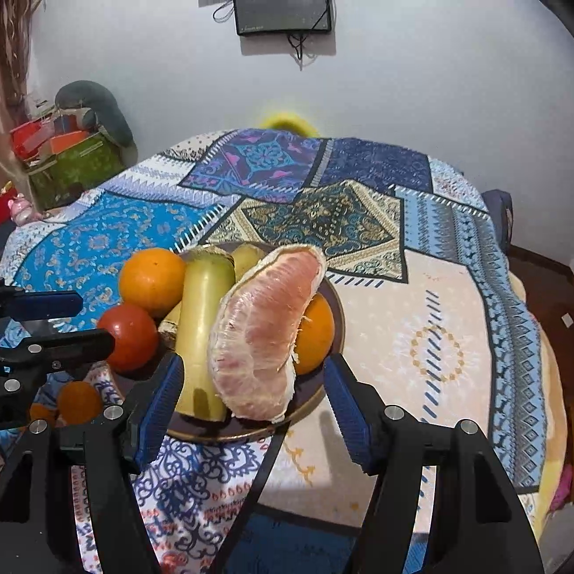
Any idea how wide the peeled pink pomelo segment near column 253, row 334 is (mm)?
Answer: Just about 44 mm.
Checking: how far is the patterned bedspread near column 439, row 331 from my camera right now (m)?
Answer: Looks like 0.196 m.
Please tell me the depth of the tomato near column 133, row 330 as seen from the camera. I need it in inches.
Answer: It's roughly 6.8 in from the lens.
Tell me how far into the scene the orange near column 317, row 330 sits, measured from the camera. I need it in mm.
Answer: Roughly 158 mm.
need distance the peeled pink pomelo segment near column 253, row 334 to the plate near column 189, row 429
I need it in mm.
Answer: Approximately 78 mm.
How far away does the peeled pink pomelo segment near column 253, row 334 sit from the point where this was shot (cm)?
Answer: 13.8 cm.
